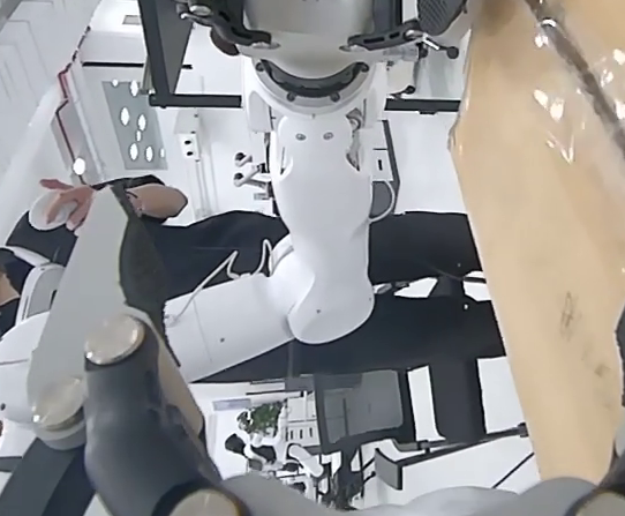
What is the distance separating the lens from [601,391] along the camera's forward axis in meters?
0.164

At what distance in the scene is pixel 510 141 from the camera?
0.696ft

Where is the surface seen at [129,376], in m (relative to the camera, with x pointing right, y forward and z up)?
(-0.022, 0.082, -0.015)

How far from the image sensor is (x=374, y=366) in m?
1.073

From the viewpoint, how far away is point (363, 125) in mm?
420

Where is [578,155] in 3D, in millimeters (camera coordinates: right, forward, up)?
(80, 160, 27)

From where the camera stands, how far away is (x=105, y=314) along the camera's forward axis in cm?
9.6

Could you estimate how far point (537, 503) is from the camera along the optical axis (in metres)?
0.062

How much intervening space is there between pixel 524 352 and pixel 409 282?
88.4 centimetres

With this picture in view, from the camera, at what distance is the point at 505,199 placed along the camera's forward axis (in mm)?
223

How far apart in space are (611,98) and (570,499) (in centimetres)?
11.4

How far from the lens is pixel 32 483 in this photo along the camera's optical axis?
0.087 m

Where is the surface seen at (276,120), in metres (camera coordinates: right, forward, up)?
(-0.028, 0.403, 0.091)

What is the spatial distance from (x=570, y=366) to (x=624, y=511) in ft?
0.448

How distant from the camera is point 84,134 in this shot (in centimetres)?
506.4

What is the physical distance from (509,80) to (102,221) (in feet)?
0.523
